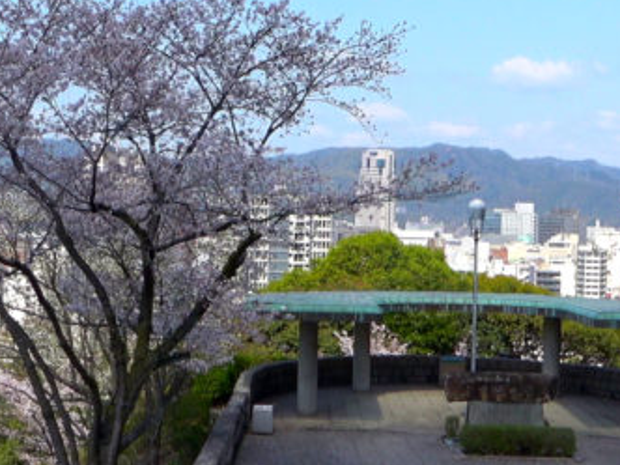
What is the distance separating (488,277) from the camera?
41.1m

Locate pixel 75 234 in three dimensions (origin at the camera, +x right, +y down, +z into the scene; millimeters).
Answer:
(-2441, 25, 14487)

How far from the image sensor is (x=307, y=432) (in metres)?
22.2

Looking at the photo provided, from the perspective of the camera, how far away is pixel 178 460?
20.7 metres

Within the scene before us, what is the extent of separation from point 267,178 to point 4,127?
2.97 meters

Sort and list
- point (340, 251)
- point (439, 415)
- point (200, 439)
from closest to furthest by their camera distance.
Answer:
point (200, 439) < point (439, 415) < point (340, 251)

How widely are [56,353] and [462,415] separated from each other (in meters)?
7.09

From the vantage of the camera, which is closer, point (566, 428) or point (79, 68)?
point (79, 68)

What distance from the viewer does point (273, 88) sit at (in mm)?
13651

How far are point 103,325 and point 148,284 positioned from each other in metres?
2.03

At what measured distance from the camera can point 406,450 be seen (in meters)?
20.6

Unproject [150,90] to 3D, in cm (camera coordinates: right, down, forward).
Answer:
(-144, -129, 1262)

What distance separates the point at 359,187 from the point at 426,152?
868mm

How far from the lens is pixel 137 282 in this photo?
1528cm

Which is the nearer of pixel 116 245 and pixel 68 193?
pixel 68 193

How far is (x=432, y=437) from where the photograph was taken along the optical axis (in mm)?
22270

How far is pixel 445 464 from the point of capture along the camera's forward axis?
19.4 m

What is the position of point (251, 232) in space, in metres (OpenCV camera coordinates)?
(-0.57, 0.00, 13.51)

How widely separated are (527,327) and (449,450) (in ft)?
59.8

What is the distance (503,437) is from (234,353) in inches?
291

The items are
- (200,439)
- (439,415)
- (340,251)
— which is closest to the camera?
(200,439)

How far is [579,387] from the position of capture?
29963 millimetres

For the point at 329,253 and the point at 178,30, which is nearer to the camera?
the point at 178,30
